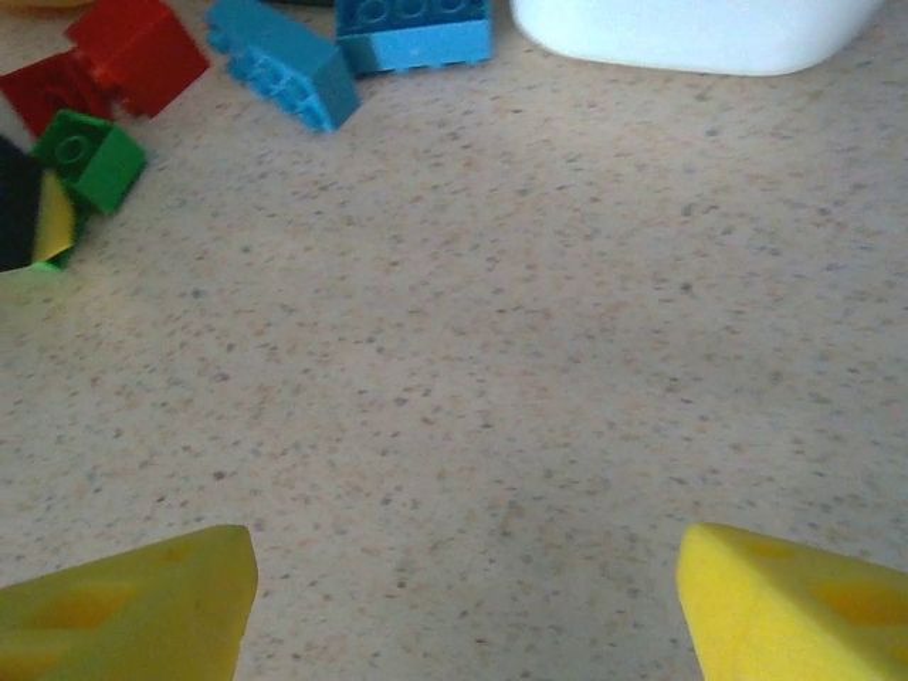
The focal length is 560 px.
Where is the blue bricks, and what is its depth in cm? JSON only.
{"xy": [412, 36], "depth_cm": 22.4}
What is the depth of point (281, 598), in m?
0.184
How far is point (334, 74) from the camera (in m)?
0.219
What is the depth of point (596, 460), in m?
0.185
